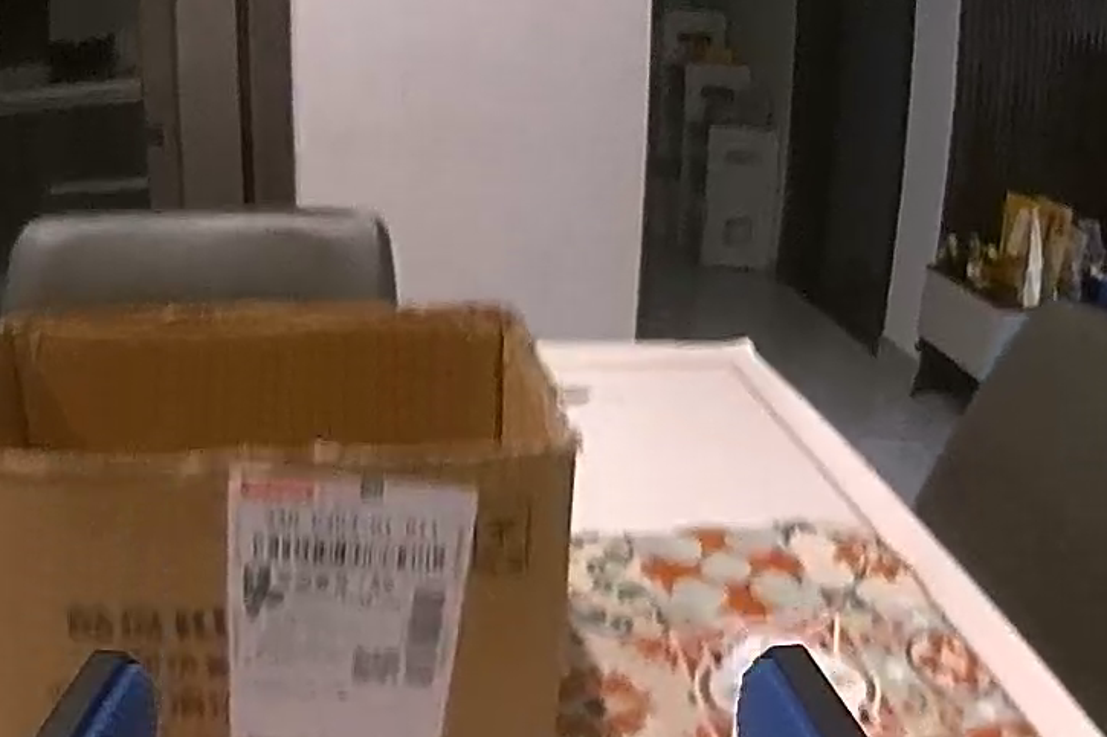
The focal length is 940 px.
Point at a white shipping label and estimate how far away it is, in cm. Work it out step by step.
Location: (341, 563)
Endpoints: (229, 619), (457, 638)
Size in pixels = √((457 - 229)² + (638 - 619)²) = 229 px
Actual size ≈ 7.3 cm
Depth = focal length · actual size / size in pixels = 940 · 7.3 / 229 = 30.0 cm
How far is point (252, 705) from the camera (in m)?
0.305
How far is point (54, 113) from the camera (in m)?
3.230
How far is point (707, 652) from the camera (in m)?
0.419
